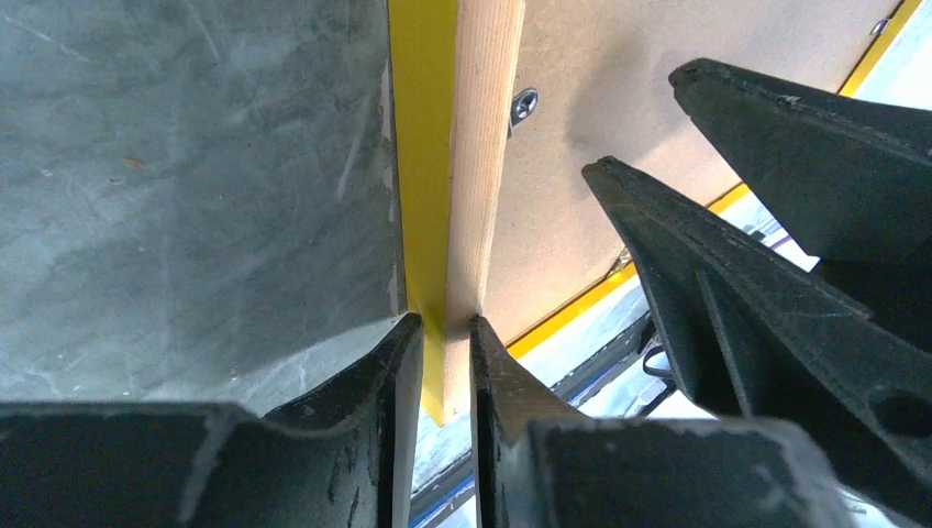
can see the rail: Yes.
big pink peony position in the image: No big pink peony visible.
